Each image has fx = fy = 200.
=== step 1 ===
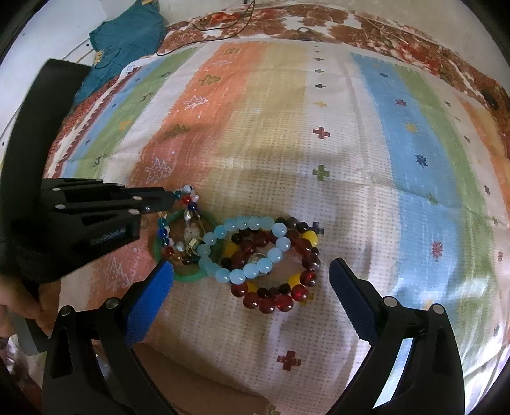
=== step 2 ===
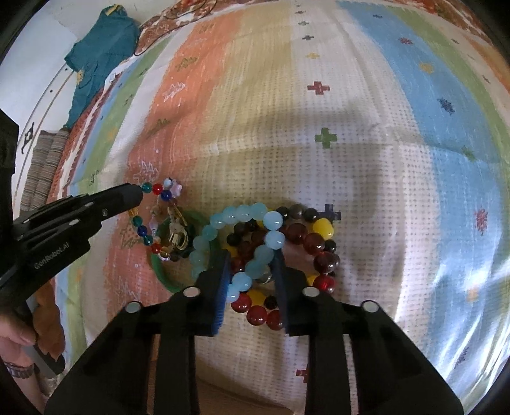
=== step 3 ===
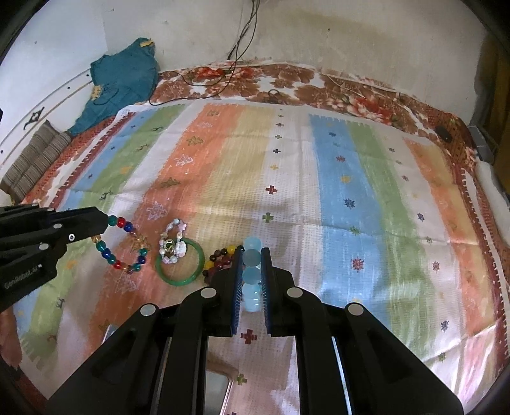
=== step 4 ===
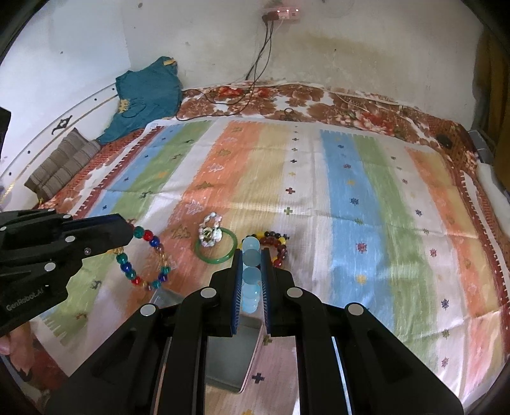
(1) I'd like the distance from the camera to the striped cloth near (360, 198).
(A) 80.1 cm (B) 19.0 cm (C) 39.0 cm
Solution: C
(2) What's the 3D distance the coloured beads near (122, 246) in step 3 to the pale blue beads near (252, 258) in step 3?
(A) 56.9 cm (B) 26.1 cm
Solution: B
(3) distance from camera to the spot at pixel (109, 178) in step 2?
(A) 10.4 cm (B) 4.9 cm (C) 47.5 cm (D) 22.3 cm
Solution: D
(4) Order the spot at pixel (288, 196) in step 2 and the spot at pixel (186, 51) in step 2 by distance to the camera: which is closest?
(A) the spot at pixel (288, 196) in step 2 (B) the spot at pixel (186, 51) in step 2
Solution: A
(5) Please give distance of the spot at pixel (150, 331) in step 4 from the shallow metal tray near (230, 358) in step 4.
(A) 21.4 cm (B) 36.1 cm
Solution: A
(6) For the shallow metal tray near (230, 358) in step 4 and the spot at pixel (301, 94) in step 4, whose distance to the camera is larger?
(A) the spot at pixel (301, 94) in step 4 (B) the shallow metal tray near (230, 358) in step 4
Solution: A
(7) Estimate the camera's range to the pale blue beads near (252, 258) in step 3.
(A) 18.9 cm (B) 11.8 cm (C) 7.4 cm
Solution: B
